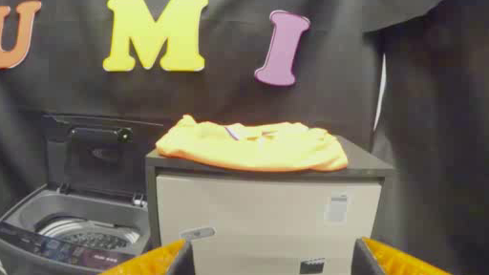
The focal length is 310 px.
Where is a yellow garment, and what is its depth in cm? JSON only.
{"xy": [281, 147], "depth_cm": 49.6}
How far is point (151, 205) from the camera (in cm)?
42.4
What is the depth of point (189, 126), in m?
0.57
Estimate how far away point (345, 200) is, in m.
0.46
